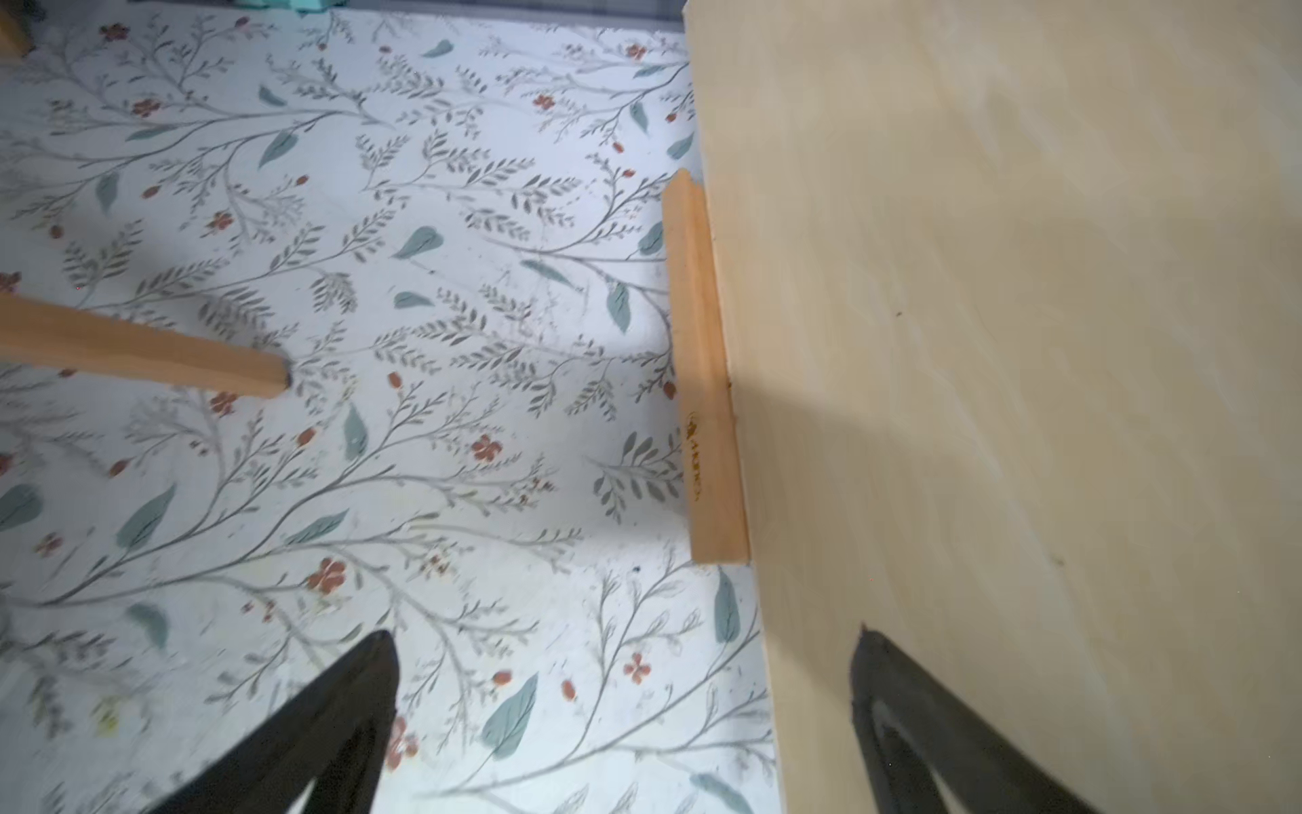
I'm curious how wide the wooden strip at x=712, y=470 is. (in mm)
Just about 23 mm.

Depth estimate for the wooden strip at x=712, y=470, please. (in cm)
That's 20.0 cm.

